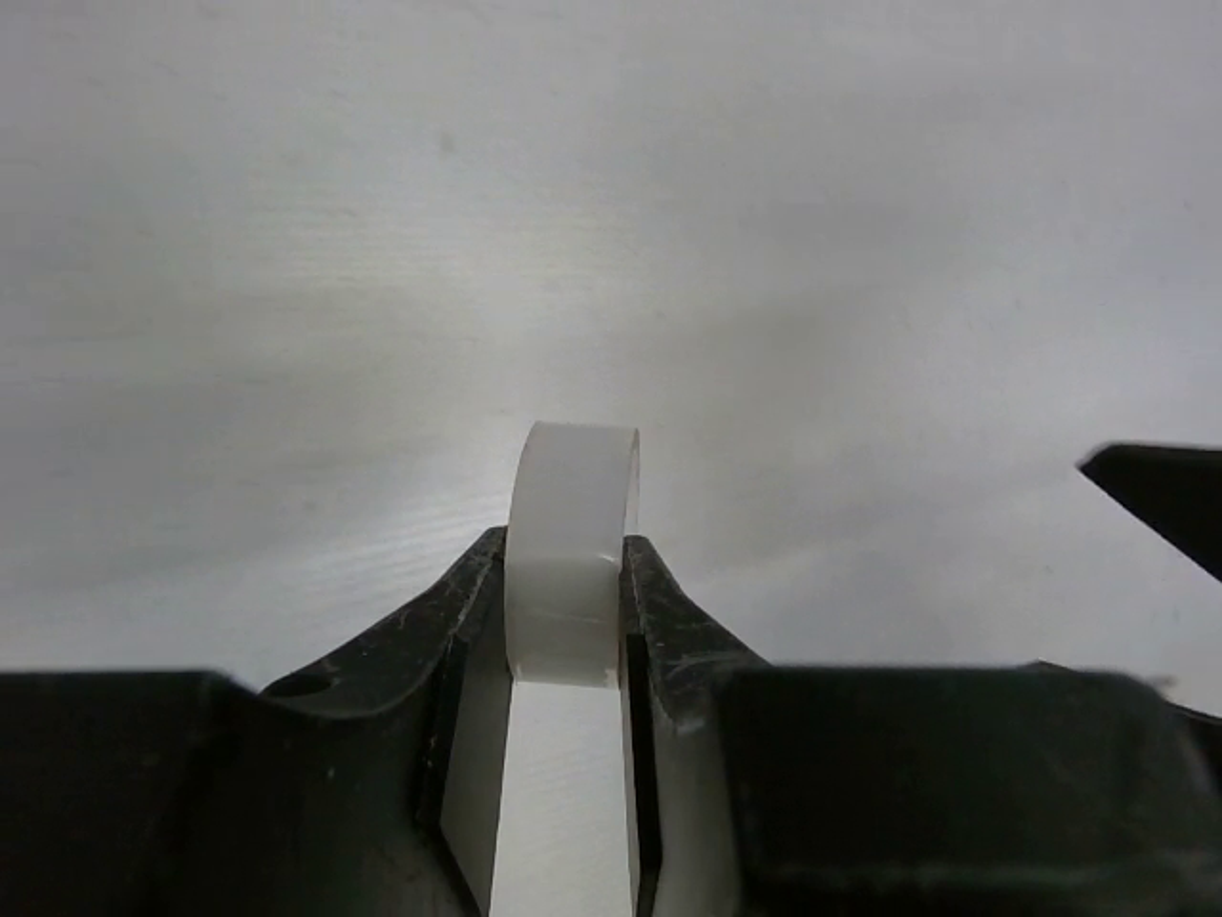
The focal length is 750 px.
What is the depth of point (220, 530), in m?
0.22
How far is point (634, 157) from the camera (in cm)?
25.2
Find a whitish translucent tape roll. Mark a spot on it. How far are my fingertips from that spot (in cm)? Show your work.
Where the fingertips would meet: pixel (569, 550), depth: about 14.9 cm
Whitish translucent tape roll: pixel (571, 501), depth: about 13.9 cm
Forward = object depth - fingertip depth = 13.9 - 14.9 = -1.0 cm
Right of the fingertips: about 0.1 cm
Down from the fingertips: about -1.0 cm
Distance = sqrt(forward^2 + right^2 + down^2) = sqrt((-1.0)^2 + 0.1^2 + (-1.0)^2) = 1.4 cm
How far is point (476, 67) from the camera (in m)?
0.23
